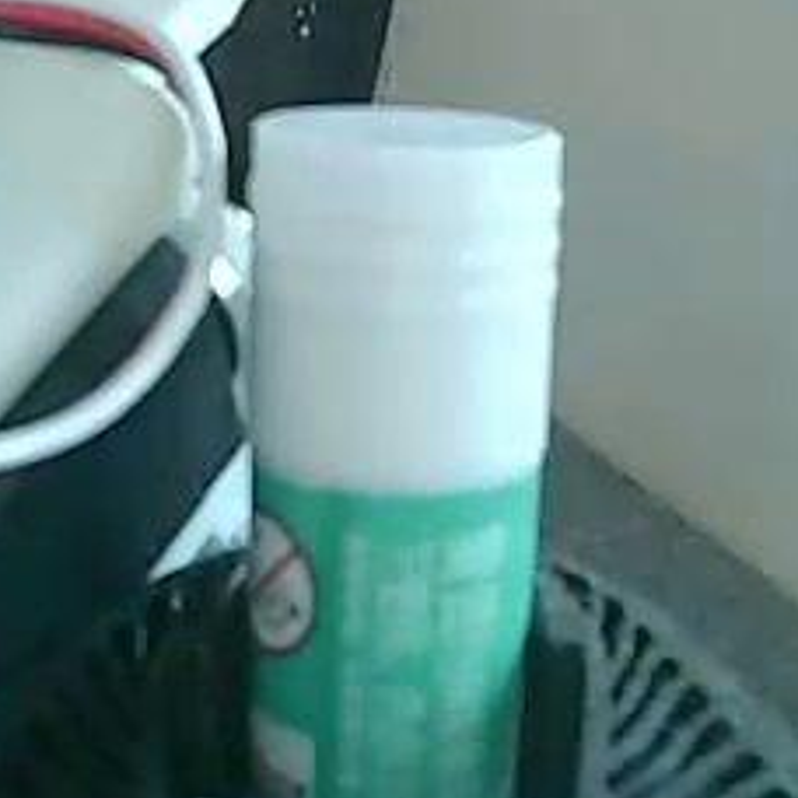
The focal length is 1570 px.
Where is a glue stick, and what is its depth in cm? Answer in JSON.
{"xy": [407, 222], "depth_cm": 10.2}
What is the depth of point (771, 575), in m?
0.51
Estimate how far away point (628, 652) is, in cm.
11.3
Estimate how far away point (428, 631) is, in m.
0.11
